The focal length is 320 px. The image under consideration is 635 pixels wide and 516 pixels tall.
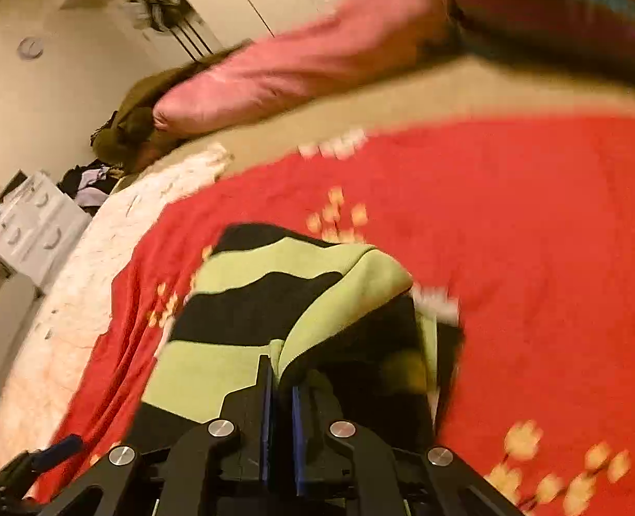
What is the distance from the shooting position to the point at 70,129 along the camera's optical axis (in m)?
1.700

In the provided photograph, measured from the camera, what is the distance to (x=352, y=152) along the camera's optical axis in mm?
395

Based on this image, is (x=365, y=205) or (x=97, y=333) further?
(x=97, y=333)

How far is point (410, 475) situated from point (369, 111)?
1.788 ft

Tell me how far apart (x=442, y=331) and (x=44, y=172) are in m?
2.002

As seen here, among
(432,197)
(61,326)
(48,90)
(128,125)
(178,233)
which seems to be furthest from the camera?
(48,90)

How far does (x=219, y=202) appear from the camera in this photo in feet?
1.511

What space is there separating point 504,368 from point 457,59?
2.114 feet

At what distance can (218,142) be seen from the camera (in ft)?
2.441

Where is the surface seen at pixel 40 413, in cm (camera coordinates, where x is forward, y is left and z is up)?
(36.0, 50.1, -27.5)

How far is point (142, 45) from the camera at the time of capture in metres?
2.427

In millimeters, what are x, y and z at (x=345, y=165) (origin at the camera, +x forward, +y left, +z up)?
(386, -36, 116)

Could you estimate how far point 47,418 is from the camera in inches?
13.40

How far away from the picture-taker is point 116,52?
2164mm

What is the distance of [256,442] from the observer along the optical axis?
0.069 meters

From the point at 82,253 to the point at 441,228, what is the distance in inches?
36.32

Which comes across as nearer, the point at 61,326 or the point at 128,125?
the point at 61,326

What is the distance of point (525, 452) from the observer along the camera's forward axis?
133mm

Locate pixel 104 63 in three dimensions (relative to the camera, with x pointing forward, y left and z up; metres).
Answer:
(2.018, 1.856, 1.866)

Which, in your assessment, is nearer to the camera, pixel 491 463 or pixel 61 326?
pixel 491 463

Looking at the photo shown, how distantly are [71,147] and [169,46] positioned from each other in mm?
1610

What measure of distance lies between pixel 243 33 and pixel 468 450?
272.2 cm

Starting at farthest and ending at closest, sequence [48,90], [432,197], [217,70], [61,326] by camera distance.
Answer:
[48,90] → [217,70] → [61,326] → [432,197]
